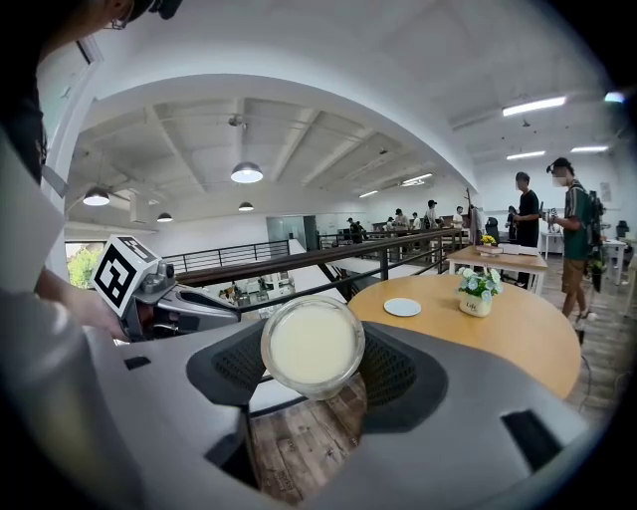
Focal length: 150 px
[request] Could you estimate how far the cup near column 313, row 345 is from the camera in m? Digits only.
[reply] 0.07
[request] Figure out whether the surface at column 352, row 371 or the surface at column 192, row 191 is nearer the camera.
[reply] surface at column 352, row 371
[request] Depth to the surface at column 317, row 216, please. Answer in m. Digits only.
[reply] 6.92
